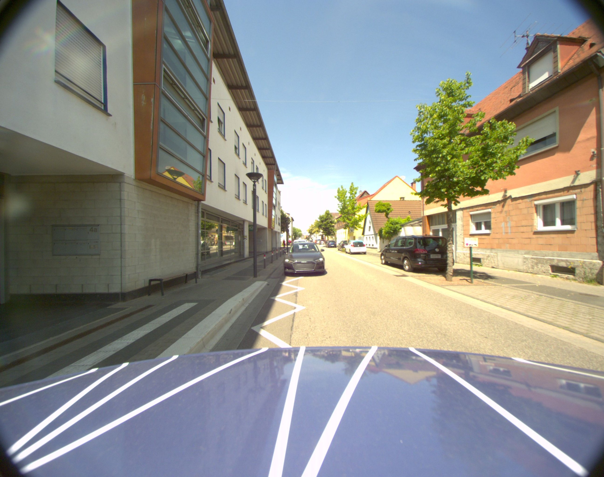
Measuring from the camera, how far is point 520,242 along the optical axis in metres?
9.02

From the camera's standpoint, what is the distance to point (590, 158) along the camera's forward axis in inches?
268

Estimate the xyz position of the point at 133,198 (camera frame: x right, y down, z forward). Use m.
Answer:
(-4.24, -1.05, 5.31)

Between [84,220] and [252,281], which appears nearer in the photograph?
[84,220]

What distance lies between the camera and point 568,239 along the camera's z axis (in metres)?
7.40

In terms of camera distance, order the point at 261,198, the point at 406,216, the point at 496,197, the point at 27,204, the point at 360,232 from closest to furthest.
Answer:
the point at 27,204 → the point at 496,197 → the point at 261,198 → the point at 406,216 → the point at 360,232

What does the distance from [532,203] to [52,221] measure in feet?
50.9

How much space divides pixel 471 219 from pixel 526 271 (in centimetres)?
379

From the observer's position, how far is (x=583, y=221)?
7020 mm

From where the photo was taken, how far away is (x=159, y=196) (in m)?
6.23

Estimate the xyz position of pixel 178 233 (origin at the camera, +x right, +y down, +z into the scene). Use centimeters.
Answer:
(-423, -24, 722)

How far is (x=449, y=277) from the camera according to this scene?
765cm

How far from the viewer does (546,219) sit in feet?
27.6

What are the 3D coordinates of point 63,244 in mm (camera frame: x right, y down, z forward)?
(-5529, 83, 4897)

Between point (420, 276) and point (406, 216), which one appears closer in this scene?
point (420, 276)

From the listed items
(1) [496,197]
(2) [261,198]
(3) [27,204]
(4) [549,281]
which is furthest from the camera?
(2) [261,198]

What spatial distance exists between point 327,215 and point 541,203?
36.5 meters

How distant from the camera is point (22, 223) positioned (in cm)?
491

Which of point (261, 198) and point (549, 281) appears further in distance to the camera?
point (261, 198)

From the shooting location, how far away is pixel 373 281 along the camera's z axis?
805 centimetres

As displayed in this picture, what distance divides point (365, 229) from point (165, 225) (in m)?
28.5

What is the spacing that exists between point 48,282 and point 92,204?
6.88 ft

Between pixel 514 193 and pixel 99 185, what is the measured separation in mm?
14591
